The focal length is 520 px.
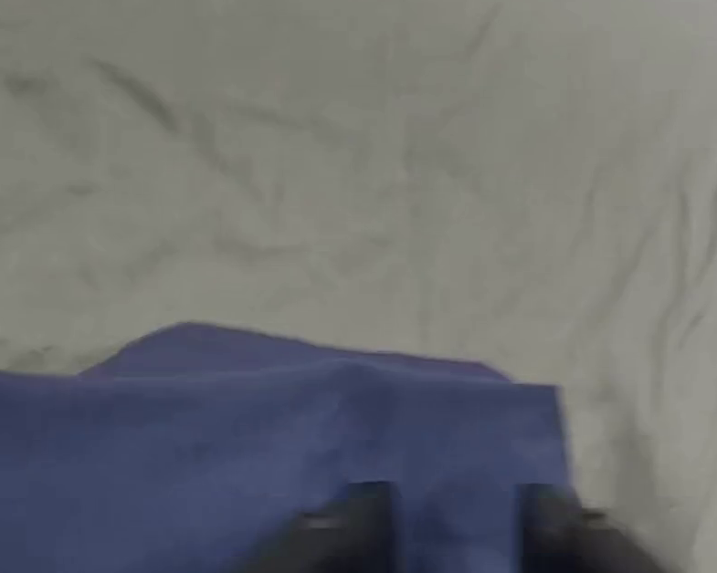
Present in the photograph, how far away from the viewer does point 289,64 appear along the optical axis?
0.927 ft

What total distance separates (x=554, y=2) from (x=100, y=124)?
0.456 metres

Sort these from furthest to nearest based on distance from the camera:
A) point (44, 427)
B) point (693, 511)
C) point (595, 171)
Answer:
point (595, 171)
point (693, 511)
point (44, 427)

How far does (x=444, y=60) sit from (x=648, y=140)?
21.4 centimetres

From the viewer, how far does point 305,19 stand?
11.95 inches

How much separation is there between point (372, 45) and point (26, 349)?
26.6cm

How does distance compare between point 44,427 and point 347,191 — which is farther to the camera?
point 347,191

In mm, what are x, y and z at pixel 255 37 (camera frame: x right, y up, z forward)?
(-66, 145, 282)

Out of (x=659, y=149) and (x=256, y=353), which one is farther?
(x=659, y=149)

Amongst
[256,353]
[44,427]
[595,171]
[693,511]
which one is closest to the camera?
[44,427]

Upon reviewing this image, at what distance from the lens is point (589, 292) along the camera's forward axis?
29.3 cm

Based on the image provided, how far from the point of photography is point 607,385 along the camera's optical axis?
0.878 feet

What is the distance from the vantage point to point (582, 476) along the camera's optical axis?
0.775 feet

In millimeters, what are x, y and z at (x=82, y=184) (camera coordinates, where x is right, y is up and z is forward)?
(-125, 43, 211)

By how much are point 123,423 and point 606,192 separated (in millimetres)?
336

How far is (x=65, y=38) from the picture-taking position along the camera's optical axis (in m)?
0.235

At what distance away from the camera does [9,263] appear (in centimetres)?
18.5

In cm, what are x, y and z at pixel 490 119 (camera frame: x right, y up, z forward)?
(8.6, 11.2, 32.6)

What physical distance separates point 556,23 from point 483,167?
251 mm

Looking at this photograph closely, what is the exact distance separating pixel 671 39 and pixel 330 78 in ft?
1.844

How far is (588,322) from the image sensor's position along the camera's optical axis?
0.925ft

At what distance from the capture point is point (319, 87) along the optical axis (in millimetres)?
283

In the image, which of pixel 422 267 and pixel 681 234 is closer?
pixel 422 267
